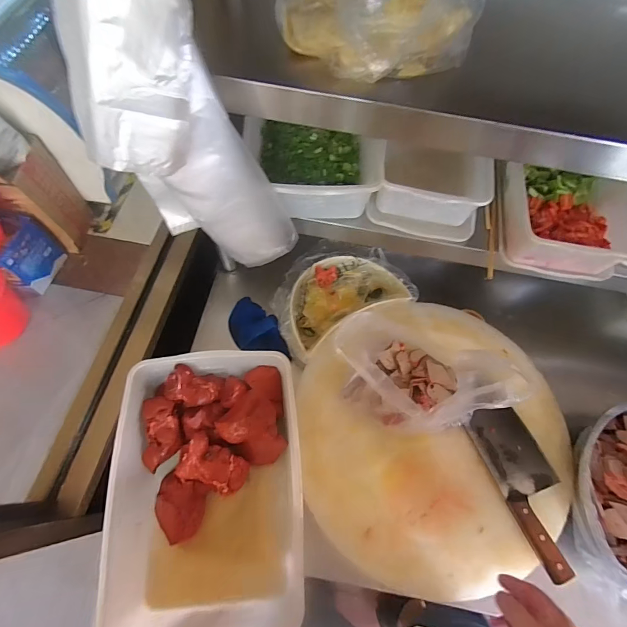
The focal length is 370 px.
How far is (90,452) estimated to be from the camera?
550 millimetres

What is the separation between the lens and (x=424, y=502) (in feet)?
1.901

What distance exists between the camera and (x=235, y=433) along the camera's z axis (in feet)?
1.998

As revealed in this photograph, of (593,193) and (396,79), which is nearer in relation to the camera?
(396,79)

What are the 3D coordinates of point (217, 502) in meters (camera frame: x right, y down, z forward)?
(-0.160, 0.314, 0.610)

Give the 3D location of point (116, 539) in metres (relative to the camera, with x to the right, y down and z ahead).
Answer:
(-0.275, 0.315, 0.512)

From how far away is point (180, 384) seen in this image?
2.022ft

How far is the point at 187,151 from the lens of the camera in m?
0.408

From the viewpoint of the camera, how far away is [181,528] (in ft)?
1.864

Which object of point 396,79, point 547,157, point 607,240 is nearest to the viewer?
point 396,79

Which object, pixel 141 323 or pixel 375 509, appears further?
pixel 141 323

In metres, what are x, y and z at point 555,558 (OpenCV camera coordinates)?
(0.346, 0.351, 0.524)

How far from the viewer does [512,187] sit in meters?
0.576

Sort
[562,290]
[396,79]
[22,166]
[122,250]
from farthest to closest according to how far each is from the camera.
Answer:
[122,250] > [22,166] > [562,290] > [396,79]

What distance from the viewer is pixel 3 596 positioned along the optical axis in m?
1.245

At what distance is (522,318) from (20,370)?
1731mm

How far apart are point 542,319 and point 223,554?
76.9 centimetres

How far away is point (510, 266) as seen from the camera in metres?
0.582

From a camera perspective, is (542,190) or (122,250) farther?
(122,250)

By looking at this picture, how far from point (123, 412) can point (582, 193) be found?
809 mm

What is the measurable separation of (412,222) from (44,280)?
1617mm

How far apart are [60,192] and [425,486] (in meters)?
1.703

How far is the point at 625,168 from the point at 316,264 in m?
0.948
